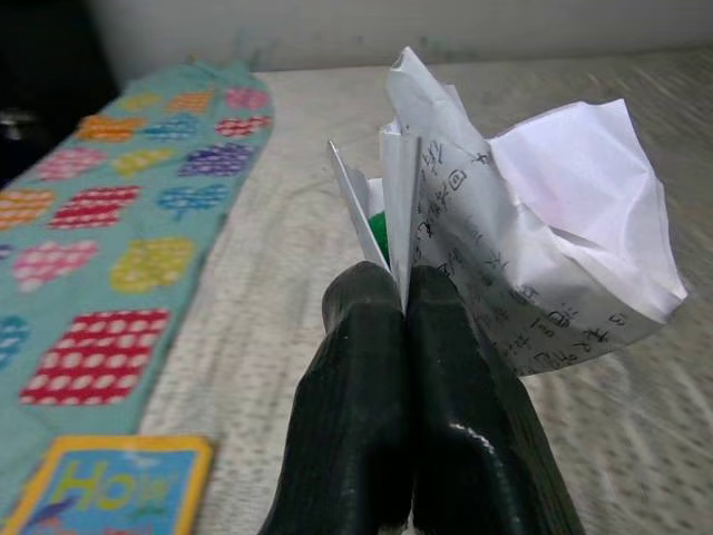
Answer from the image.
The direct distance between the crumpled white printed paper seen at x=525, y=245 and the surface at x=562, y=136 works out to 3.5cm.
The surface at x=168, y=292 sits 62.8cm from the camera.
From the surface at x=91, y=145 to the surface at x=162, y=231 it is 42.6cm.
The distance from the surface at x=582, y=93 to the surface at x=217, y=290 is 96.8cm.
